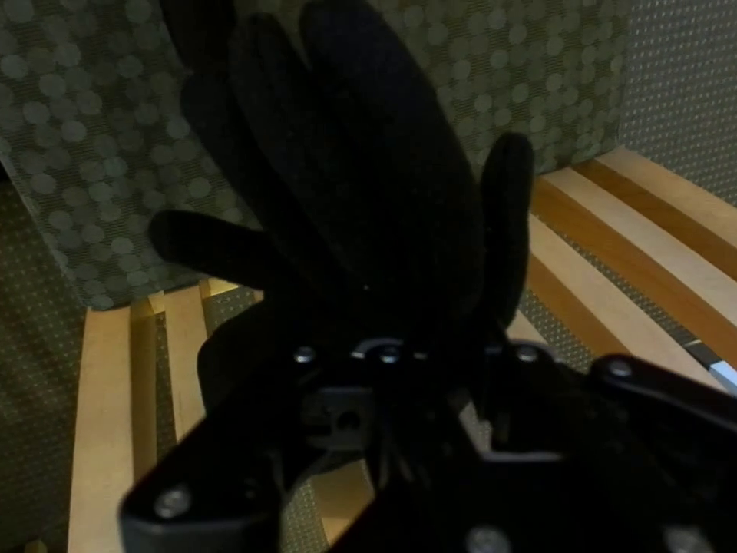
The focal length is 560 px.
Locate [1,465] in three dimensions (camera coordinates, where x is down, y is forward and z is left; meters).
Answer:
(0.406, 1.186, 0.786)

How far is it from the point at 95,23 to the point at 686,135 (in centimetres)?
143.7

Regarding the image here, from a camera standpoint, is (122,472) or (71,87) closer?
(122,472)

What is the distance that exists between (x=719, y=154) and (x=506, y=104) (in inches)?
51.71

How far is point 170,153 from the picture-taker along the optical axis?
1.170 ft

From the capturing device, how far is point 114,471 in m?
0.296

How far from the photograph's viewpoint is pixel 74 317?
108.9cm

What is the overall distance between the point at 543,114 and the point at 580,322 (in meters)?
0.172

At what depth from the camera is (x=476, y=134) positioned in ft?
1.382

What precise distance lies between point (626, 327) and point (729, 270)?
0.096 m

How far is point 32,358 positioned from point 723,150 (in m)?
1.675

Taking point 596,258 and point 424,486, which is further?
point 596,258

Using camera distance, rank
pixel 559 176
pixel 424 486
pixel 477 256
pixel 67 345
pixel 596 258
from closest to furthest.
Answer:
pixel 424 486 < pixel 477 256 < pixel 596 258 < pixel 559 176 < pixel 67 345

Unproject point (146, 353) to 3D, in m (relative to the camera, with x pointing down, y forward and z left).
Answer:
(0.052, 0.373, 0.149)

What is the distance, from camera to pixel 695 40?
1270 millimetres

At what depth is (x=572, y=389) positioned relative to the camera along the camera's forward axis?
0.109m

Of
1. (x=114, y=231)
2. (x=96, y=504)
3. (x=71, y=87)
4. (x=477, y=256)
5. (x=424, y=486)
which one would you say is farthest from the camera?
(x=114, y=231)

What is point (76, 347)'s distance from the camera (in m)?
1.122

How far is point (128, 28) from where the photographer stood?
318 millimetres

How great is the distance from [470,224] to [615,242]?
0.290 m

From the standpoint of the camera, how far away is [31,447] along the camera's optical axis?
1.187m

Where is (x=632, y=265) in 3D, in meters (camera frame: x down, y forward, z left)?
(-0.008, 0.392, -0.181)

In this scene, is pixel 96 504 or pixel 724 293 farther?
pixel 724 293
